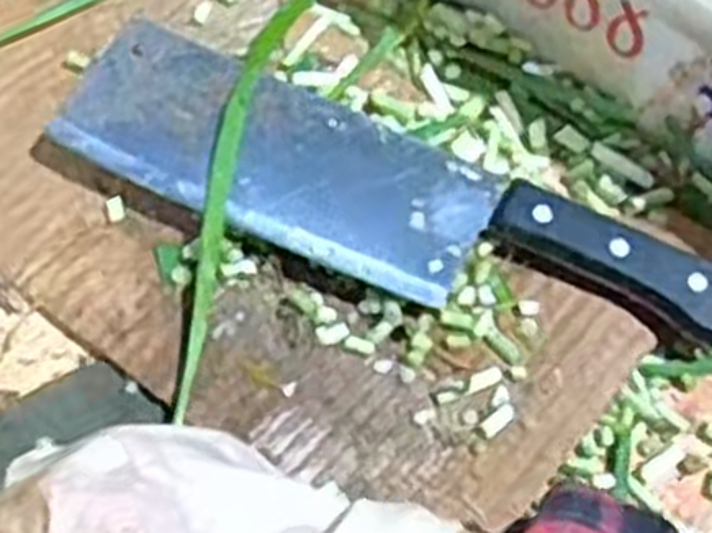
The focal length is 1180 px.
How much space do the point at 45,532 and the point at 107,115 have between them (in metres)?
0.215

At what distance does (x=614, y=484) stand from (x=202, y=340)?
159 mm

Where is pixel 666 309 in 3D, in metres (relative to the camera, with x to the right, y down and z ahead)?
(0.117, 0.016, 0.441)

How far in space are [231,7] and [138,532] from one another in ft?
0.945

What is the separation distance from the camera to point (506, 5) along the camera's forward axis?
514 millimetres

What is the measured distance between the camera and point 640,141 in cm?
49.2

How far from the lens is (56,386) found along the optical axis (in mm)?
442

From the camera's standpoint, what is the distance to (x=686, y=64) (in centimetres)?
46.2

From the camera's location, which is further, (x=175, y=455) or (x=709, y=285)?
(x=709, y=285)

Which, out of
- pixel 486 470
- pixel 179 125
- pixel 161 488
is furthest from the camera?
pixel 179 125

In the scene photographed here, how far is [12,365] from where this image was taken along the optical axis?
447 millimetres

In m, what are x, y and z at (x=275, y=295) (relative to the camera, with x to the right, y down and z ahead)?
(-0.031, 0.011, 0.454)

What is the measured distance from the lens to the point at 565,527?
0.881 feet

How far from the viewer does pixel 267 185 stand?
459 millimetres

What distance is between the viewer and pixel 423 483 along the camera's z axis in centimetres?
42.0

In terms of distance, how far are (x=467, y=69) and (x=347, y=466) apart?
184 millimetres

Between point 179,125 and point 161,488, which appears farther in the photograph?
point 179,125

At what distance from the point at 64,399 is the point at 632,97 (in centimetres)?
26.3

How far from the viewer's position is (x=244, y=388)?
43.8 cm

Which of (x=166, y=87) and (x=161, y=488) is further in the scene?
(x=166, y=87)

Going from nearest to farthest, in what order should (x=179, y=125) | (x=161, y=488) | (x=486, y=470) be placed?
(x=161, y=488) → (x=486, y=470) → (x=179, y=125)

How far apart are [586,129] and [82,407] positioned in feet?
0.772

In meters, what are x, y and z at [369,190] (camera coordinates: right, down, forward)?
(0.005, -0.030, 0.460)
